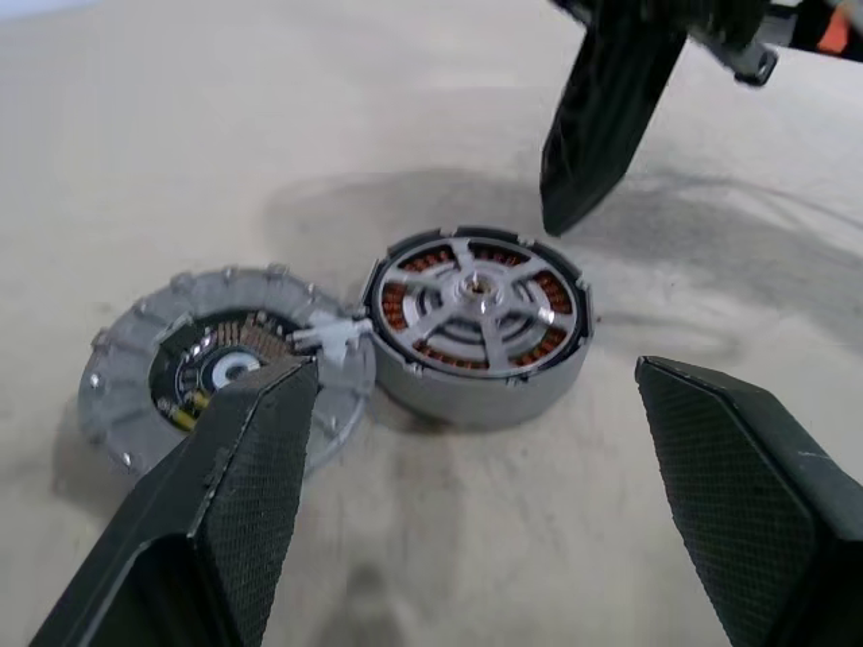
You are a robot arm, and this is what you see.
Input: The arm must reach the spoked rotor, starting from the lid; which direction across the image is that, right or left?
a: right
b: left
Output: a
Input: To tow the lid toward the nearer side edge of the picture, do you pull it left?
a: yes
b: no
Output: a
